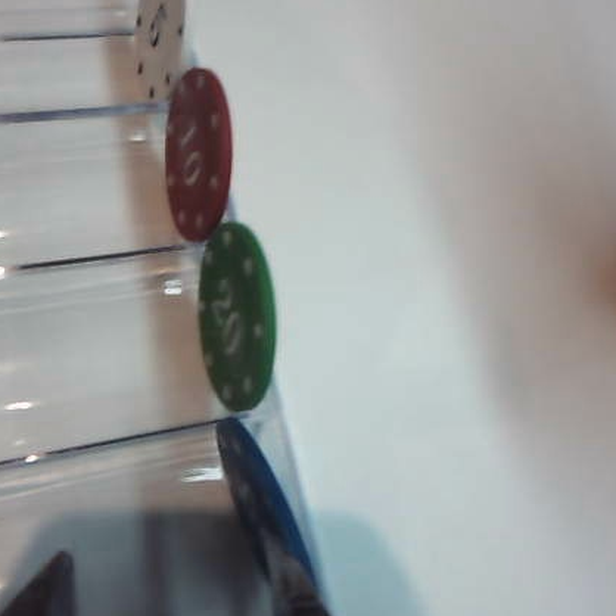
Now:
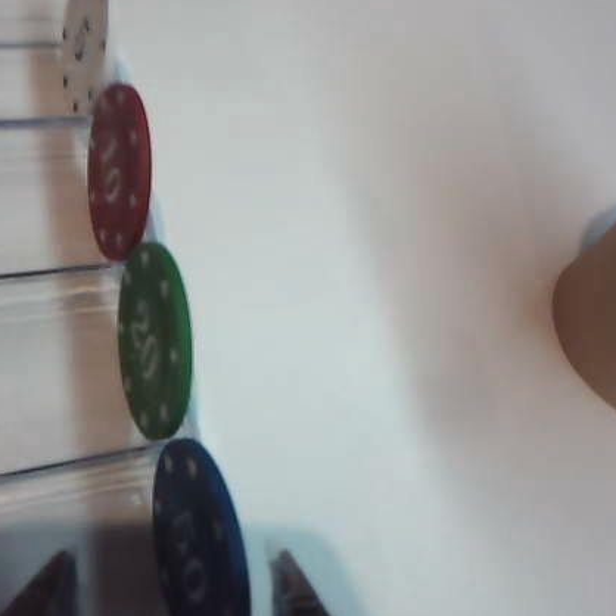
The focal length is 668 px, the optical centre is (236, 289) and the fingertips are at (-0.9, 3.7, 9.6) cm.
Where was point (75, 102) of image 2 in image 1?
[152, 88]
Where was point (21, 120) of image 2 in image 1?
[99, 108]
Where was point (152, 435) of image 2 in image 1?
[234, 407]
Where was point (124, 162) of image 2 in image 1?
[204, 146]
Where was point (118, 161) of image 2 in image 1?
[197, 145]
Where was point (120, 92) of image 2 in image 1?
[199, 76]
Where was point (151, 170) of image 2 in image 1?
[231, 152]
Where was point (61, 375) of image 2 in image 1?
[145, 351]
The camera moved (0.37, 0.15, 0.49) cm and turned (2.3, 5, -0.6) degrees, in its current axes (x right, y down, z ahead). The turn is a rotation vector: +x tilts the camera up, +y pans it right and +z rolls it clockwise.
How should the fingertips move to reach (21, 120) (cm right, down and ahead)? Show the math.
Same point in image 1: (99, 108)
Lens distortion: small
Without the rotation = (99, 108) rotated by (-2.3, -5, 0.6) degrees = (41, 131)
Shift in x = 41 - 21 = 20 px
Pixels from centre = 41 - 236 = -195 px
Depth = (focal length × move right - pixels from centre × move ahead) / shift = (668 × 0.37 - (-195) × 0.49) / 20 = (247.16 - (-95.55)) / 20 = 342.71 / 20 = 17.1 cm
Right of the camera = (x - centre x) × depth / focal length = (21 - 236) × 17.1 / 668 = -5.5 cm
Down from the camera = (y - centre y) × depth / focal length = (120 - 289) × 17.1 / 668 = -4.3 cm
From the fingertips = (right, down, depth) - fingertips = (-5.5, -4.3, 17.1) - (-0.9, 3.7, 9.6) = (-4.6, -8.0, 7.5) cm
Is that point where the fingertips would close? no
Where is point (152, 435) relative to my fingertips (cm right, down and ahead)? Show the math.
Same point in image 1: (234, 407)
Lens distortion: small
Without the rotation = (234, 407) rotated by (-2.3, -5, 0.6) degrees = (174, 435)
Shift in x = 174 - 152 = 22 px
Pixels from centre = 174 - 236 = -62 px
Depth = (focal length × move right - pixels from centre × move ahead) / shift = (668 × 0.37 - (-62) × 0.49) / 22 = (247.16 - (-30.38)) / 22 = 277.54 / 22 = 12.6 cm
Right of the camera = (x - centre x) × depth / focal length = (152 - 236) × 12.6 / 668 = -1.6 cm
Down from the camera = (y - centre y) × depth / focal length = (435 - 289) × 12.6 / 668 = 2.8 cm
From the fingertips = (right, down, depth) - fingertips = (-1.6, 2.8, 12.6) - (-0.9, 3.7, 9.6) = (-0.7, -0.9, 3.0) cm
Is that point where the fingertips would close? no
